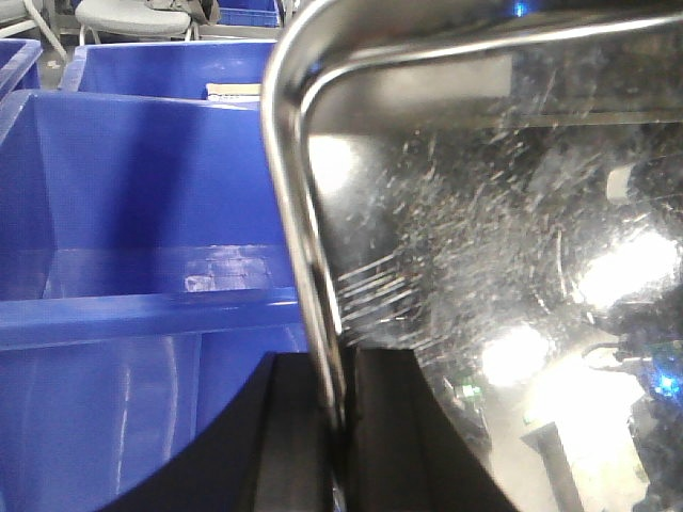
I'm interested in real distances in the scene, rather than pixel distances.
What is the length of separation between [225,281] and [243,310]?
0.307 meters

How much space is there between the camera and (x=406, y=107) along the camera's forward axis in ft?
0.412

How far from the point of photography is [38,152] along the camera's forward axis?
50.2 centimetres

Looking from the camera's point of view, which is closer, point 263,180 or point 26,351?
point 26,351

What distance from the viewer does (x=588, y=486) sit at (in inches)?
5.83

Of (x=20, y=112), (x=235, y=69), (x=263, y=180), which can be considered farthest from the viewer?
(x=235, y=69)

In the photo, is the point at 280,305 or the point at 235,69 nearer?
the point at 280,305

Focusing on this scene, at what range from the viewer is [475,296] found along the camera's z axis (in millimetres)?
131

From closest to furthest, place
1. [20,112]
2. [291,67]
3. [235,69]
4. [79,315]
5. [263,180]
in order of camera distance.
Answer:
1. [291,67]
2. [79,315]
3. [20,112]
4. [263,180]
5. [235,69]

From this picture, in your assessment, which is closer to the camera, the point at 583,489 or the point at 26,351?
the point at 583,489

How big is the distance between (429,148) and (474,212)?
0.019 m

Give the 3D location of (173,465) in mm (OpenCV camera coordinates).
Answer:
(-22, 32, 74)

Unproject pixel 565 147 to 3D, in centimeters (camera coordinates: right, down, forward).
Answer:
(5.9, -2.2, 13.5)

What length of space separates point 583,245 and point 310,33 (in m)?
0.086

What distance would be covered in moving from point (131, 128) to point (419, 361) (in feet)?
1.541

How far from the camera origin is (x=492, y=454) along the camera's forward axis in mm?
143

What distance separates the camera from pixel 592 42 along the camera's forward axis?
14.6 centimetres

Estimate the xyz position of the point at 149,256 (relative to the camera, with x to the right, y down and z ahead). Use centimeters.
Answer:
(-19.5, 2.5, 57.7)

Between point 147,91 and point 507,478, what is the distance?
2.509 feet

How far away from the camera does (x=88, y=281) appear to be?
0.539 metres

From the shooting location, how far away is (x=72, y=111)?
1.664 feet

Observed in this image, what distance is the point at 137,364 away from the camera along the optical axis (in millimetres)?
271
